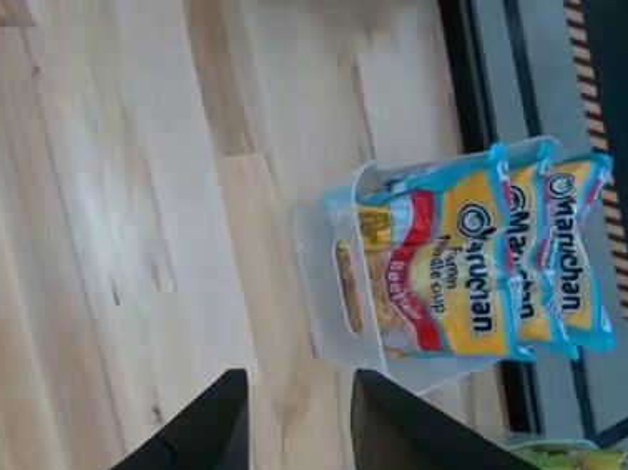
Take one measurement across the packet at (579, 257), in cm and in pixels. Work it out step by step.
Physical size ≈ 12.8 cm
Edges: (577, 158), (581, 344)
Size in the image = √((581 − 577)² + (344 − 158)²) = 186 px
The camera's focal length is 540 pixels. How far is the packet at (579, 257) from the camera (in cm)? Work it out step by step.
Depth = focal length × physical size / size in the image = 540 × 12.8 / 186 = 37.2 cm
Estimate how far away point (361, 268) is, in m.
0.307
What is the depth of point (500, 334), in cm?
33.3
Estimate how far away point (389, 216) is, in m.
0.347
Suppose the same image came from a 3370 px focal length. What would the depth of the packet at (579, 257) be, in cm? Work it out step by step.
Depth = focal length × physical size / size in the image = 3370 × 12.8 / 186 = 231.9 cm
